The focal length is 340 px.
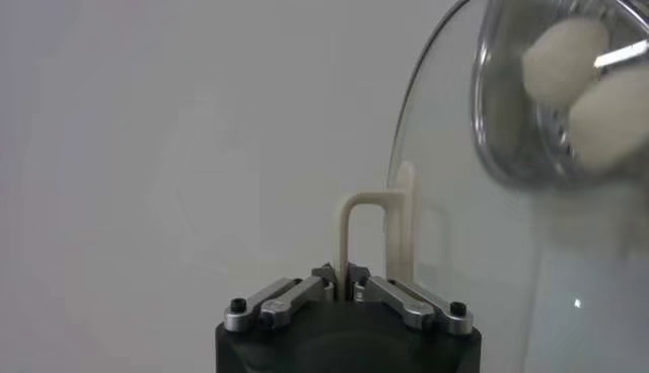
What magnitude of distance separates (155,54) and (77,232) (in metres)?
0.349

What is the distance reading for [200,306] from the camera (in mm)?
570

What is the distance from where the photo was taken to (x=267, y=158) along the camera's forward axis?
22.23 inches

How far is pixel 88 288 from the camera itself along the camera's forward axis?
1.948ft

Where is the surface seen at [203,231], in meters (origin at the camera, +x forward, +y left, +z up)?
(0.569, 0.207, -0.067)

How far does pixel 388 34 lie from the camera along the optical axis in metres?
0.549

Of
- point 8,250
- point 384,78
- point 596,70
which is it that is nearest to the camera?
point 596,70

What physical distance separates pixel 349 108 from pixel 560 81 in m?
0.317

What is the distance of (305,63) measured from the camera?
0.561m

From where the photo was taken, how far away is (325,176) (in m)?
0.562

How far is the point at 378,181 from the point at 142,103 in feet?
1.422

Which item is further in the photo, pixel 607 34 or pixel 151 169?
pixel 151 169

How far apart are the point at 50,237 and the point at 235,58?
0.467 m

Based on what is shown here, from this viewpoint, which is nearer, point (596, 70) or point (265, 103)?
point (596, 70)

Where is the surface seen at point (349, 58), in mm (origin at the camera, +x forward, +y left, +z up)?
(557, -41, 223)

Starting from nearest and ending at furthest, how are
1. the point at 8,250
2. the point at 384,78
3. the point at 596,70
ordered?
the point at 596,70 < the point at 384,78 < the point at 8,250

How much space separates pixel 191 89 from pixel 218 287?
0.343 m

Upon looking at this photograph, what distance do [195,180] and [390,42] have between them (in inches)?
15.85

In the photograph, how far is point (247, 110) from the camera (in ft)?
1.858

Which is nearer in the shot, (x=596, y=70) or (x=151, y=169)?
(x=596, y=70)

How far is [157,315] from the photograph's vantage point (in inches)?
22.58

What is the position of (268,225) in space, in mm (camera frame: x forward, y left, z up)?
(565, 95, -56)

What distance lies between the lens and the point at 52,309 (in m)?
0.599
